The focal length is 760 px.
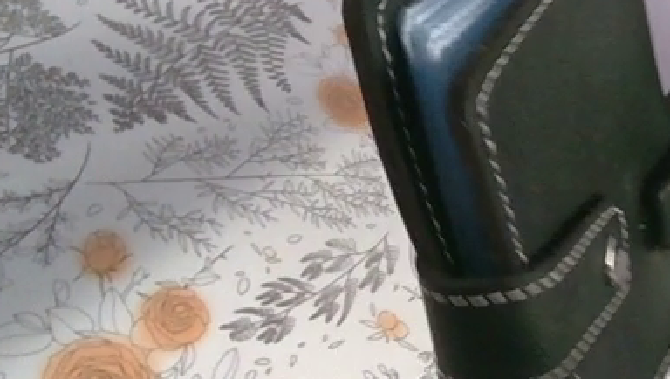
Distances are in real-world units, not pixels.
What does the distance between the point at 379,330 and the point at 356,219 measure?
0.064m

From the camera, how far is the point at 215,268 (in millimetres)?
359

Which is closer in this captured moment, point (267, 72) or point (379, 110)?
point (379, 110)

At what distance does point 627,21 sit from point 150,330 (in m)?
0.252

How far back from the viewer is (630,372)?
0.453 feet

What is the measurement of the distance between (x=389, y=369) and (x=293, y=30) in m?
0.214

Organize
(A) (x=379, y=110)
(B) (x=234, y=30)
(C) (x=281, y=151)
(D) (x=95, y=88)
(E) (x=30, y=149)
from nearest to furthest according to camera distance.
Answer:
(A) (x=379, y=110) → (E) (x=30, y=149) → (D) (x=95, y=88) → (C) (x=281, y=151) → (B) (x=234, y=30)

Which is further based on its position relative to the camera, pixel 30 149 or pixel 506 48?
pixel 30 149

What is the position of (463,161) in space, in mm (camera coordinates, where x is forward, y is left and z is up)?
(104, -18, 4)

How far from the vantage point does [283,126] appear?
1.389 feet

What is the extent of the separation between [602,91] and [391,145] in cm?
4.6

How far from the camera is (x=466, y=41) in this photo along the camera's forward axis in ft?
0.346

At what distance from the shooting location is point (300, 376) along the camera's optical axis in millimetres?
348

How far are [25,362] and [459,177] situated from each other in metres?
0.245

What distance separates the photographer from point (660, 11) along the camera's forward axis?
0.669 meters

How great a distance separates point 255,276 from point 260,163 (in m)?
0.065

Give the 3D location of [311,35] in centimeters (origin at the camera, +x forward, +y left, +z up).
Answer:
(47.5, 1.3, 9.5)

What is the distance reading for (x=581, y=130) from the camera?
12.3 centimetres

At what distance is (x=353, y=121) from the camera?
45.0cm

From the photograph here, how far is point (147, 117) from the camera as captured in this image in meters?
0.387

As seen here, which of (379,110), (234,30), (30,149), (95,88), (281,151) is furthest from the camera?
(234,30)

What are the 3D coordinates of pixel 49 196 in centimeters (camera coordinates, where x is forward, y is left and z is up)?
(34.4, 11.6, -0.2)

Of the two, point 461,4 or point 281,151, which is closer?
point 461,4
